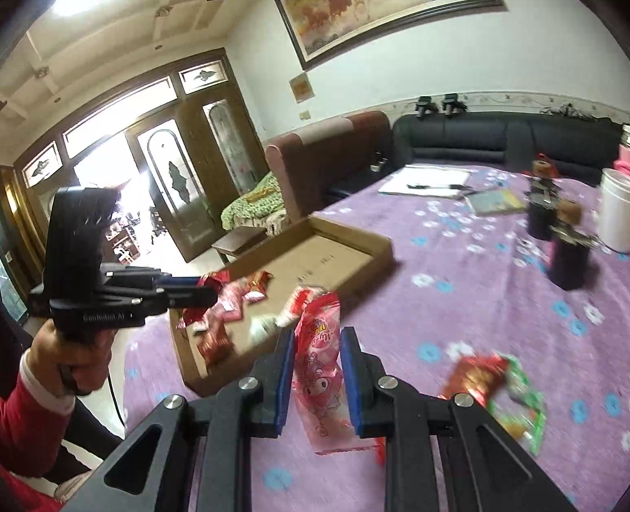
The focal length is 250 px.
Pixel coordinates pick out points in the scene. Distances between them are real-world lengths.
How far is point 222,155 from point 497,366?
3.44 meters

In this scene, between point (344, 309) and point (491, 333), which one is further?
point (344, 309)

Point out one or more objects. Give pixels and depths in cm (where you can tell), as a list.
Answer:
- pink snack bag [319,374]: 11.1 cm
- cardboard tray [360,263]
- red snack packet [209,282]: 20.1 cm

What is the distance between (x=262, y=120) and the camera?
3005 mm

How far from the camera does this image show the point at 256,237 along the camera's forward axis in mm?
1464

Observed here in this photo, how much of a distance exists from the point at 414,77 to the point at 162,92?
290.9 cm

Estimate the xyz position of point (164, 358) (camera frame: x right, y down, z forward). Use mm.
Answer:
(-224, 149, 299)

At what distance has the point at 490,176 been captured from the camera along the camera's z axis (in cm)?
46.4

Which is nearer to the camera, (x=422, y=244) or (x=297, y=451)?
(x=297, y=451)

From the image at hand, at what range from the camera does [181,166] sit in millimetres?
2672

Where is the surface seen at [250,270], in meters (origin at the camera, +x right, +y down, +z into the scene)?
(-0.113, 0.025, 0.431)

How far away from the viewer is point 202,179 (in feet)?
9.49

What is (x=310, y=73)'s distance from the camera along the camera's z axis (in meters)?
1.97

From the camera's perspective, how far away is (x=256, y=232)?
1.49 meters

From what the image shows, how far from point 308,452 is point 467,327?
18.7cm

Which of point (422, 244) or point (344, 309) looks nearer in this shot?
point (344, 309)

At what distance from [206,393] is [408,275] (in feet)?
0.91

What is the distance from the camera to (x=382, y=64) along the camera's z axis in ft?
4.72
